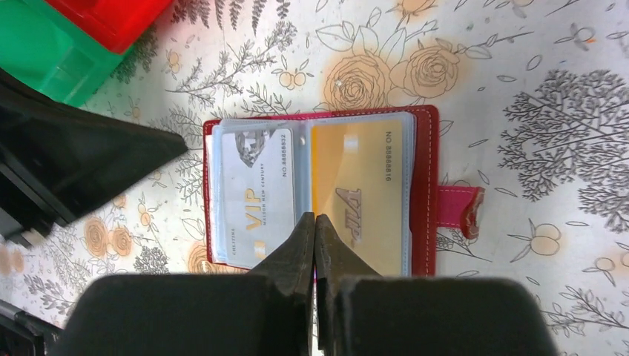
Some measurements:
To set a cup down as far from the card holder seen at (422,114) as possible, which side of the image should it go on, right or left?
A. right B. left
B. left
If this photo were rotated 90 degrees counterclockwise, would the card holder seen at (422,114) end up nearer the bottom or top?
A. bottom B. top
B. top
